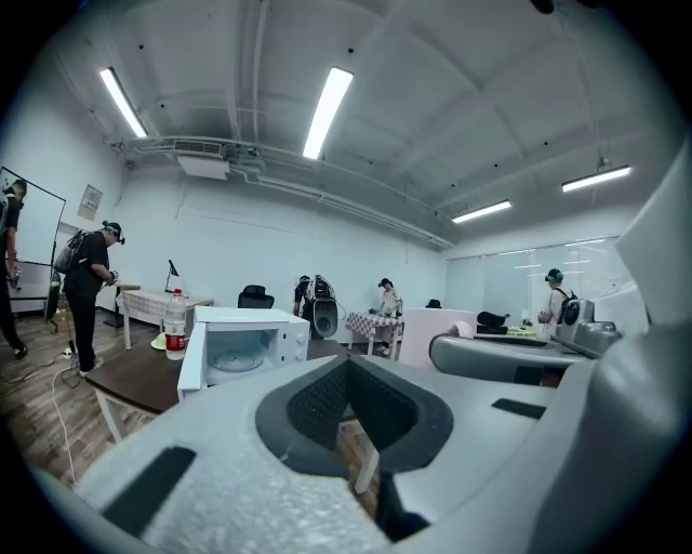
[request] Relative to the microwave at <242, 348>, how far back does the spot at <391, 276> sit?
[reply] 9.8 ft
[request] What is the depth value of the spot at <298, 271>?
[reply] 9.5 ft
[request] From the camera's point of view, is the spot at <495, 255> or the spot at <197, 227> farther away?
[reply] The spot at <495, 255>
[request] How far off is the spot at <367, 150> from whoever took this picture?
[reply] 8.3 ft
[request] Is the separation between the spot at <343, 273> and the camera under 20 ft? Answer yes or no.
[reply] Yes
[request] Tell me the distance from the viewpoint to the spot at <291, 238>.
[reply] 9.4 ft
